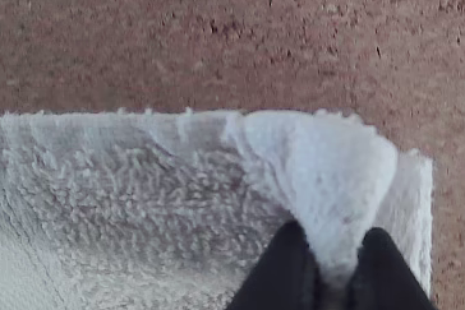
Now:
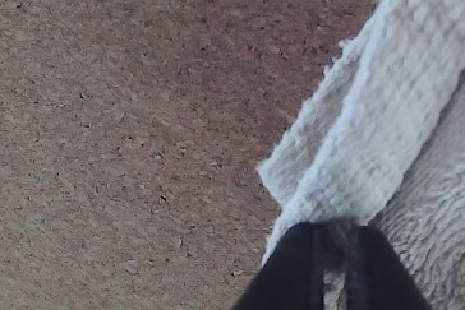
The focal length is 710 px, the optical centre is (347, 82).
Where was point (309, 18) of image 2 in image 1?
out of view
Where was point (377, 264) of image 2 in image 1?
on the gripper
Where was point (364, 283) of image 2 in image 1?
on the gripper
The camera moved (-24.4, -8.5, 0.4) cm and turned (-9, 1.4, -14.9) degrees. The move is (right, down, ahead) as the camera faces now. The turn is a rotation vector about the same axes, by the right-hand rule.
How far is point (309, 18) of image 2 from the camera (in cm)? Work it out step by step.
Match in image 1: out of view, so can't triangulate
Estimated depth: about 12.9 cm
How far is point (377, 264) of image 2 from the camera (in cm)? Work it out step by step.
Match in image 1: it moves with the camera, so can't triangulate
Estimated depth: about 7.7 cm
